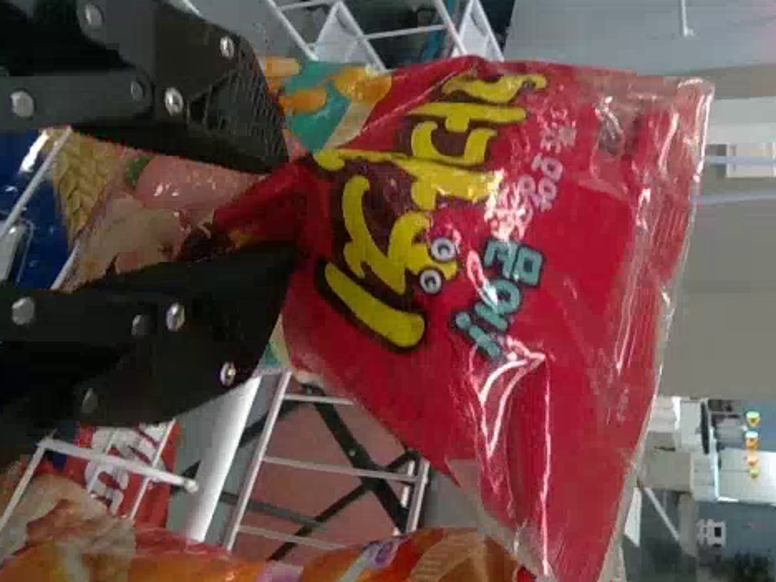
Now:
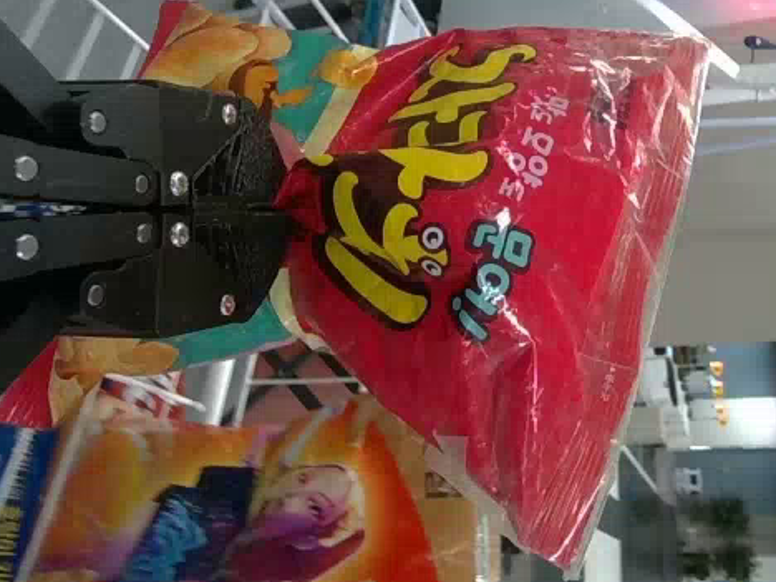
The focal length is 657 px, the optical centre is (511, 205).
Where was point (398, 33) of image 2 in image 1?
[466, 43]
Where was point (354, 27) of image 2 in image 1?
[420, 33]
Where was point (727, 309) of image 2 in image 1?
out of view
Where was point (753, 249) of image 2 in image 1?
out of view
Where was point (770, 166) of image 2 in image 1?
out of view
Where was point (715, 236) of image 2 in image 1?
out of view
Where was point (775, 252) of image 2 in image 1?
out of view
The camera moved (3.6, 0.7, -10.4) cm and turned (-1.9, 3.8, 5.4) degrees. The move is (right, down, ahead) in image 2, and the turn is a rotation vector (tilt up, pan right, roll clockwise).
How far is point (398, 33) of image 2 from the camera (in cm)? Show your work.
Same point in image 1: (466, 43)
Lens distortion: small
With the camera's turn undone = (466, 43) rotated by (1.9, -3.8, -5.4) degrees = (405, 26)
Disparity in x = 405 - 398 = 7 px, too small to triangulate
Depth by eye ≈ 180.8 cm
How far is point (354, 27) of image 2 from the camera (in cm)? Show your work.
Same point in image 1: (420, 33)
Lens distortion: small
With the camera's turn undone = (420, 33) rotated by (1.9, -3.8, -5.4) degrees = (357, 19)
Disparity in y = 19 - 27 = -8 px, too small to triangulate
Depth by eye ≈ 245.6 cm
